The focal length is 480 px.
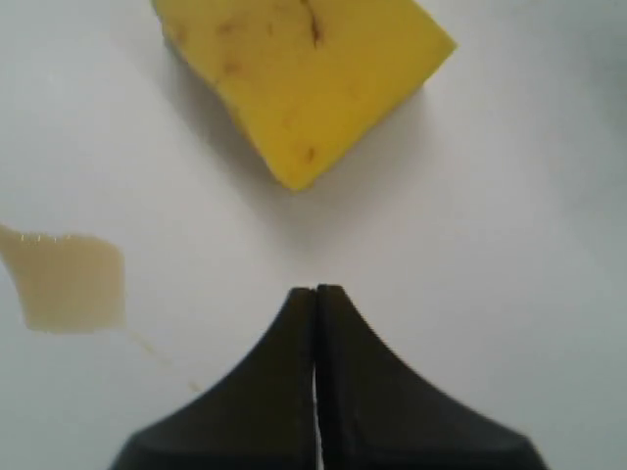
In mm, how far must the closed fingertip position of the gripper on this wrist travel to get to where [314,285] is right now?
159

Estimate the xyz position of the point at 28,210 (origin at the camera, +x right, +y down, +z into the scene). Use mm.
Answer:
(-160, -2, 276)

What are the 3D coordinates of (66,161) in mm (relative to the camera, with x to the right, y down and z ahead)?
(-139, -30, 275)

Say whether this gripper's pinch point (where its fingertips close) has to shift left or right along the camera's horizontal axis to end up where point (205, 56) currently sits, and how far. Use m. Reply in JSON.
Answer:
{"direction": "left", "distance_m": 0.050}

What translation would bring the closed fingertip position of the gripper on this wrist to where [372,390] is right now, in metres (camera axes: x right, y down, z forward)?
(0.007, -0.006, -0.049)

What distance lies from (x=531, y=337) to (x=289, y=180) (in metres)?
0.169

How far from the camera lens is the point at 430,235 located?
0.904 feet

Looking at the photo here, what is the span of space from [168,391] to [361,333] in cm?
22.6

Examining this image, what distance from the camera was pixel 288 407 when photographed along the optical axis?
6.4 cm

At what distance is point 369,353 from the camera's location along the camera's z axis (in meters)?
0.083

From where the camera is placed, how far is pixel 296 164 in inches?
8.92

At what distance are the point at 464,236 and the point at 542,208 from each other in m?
0.046

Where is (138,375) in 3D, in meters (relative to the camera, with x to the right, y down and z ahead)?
(-0.100, 0.094, 0.281)

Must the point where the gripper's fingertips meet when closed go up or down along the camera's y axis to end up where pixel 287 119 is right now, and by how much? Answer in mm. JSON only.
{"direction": "up", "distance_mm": 75}

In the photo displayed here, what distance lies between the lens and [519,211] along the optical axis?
10.81 inches

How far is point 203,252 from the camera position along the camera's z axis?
0.910 feet

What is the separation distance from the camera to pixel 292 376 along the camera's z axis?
0.075m

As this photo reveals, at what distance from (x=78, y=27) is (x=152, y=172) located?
0.293 ft

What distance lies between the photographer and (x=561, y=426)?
0.280 meters

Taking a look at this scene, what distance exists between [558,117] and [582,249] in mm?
76

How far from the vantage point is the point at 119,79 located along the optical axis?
0.273m

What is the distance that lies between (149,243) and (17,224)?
75mm
